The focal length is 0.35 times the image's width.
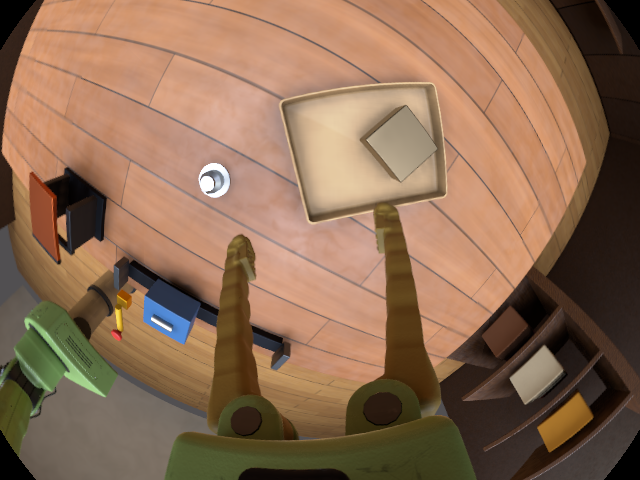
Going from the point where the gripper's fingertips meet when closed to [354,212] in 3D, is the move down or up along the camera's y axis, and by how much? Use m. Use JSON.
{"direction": "up", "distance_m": 0.029}

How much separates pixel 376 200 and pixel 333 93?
0.506ft

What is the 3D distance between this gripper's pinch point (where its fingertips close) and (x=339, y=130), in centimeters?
16.1

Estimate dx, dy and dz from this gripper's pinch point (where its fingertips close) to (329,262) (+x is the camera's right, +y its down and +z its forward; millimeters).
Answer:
(21, 41, 173)

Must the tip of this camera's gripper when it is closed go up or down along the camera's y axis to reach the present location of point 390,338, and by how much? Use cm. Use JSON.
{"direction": "down", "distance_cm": 3.7}

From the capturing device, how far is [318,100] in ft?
0.79

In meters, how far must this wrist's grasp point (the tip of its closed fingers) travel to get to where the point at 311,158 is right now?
0.14

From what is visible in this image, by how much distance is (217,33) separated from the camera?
0.19 metres

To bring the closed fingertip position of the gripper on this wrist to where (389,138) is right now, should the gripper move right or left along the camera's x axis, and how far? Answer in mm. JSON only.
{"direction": "right", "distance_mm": 87}

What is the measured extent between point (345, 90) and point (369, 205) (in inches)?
6.08

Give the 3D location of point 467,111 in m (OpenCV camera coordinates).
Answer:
(0.224, -0.195, 0.249)

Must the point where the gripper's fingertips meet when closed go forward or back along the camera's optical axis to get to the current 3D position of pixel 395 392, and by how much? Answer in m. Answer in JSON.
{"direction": "back", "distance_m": 0.129}

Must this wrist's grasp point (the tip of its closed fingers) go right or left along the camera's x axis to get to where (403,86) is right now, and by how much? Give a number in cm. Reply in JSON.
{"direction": "right", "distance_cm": 11.3}

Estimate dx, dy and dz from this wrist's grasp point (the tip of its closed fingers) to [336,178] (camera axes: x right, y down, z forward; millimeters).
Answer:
(28, -75, 113)

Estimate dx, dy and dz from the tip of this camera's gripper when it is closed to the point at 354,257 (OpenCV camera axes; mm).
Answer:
(60, 33, 171)

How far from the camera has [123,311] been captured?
142.9 cm

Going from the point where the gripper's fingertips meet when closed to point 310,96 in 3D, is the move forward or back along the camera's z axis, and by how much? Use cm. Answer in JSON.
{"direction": "forward", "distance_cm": 5.2}

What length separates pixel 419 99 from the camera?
0.791 feet

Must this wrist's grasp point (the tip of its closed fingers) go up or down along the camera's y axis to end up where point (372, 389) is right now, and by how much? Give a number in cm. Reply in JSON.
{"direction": "down", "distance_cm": 4.4}

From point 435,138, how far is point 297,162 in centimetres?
19.3
